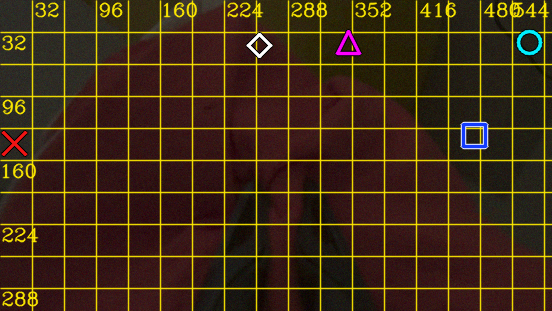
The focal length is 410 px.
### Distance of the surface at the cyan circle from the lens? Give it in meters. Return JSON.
{"result_m": 0.585}

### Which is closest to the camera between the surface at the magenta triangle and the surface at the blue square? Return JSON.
{"result": "surface at the magenta triangle"}

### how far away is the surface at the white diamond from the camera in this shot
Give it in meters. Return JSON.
{"result_m": 0.135}

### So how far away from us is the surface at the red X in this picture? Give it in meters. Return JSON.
{"result_m": 0.461}

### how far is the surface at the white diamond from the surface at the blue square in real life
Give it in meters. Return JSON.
{"result_m": 0.627}

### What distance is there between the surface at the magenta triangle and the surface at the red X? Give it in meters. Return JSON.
{"result_m": 0.434}

